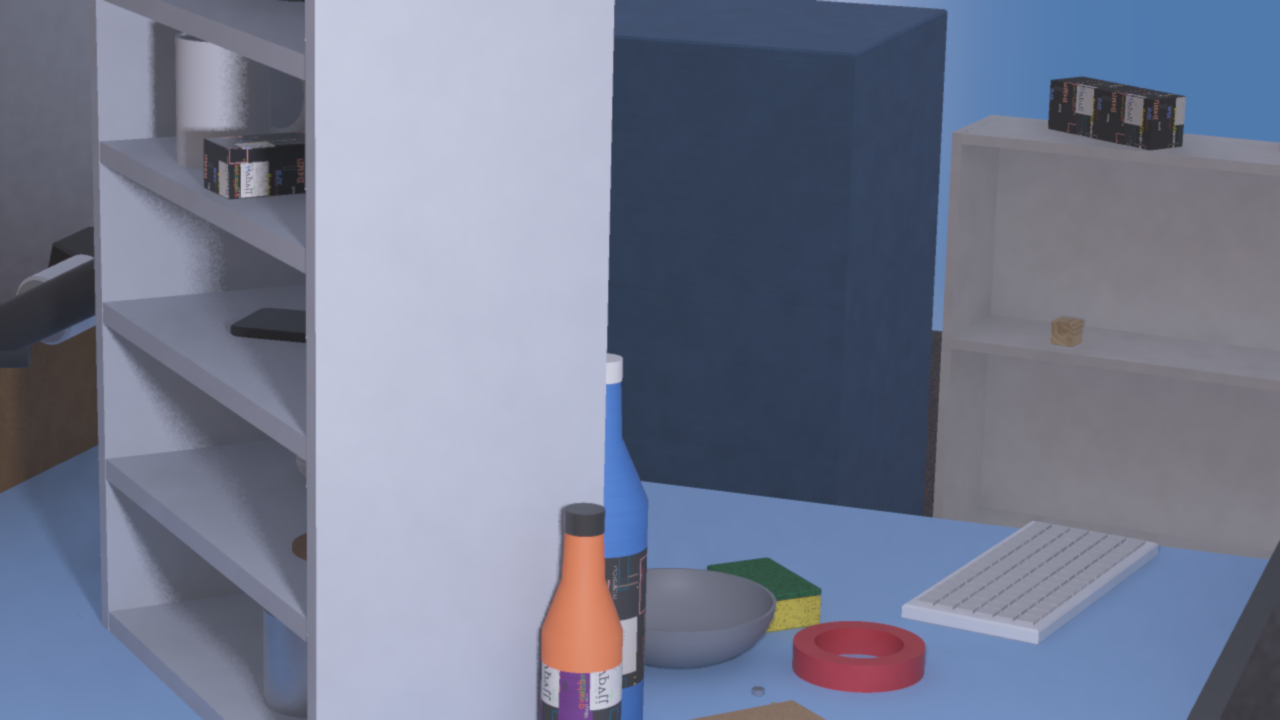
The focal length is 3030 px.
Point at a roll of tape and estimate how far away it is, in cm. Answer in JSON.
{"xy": [858, 673], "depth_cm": 250.6}
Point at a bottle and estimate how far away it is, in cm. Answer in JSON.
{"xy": [582, 628], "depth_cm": 220.4}
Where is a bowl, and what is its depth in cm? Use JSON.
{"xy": [704, 610], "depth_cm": 264.6}
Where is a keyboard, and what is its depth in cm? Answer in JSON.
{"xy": [1031, 582], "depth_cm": 274.9}
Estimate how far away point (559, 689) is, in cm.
221.6
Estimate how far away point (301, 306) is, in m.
2.544
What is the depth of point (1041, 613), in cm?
266.6
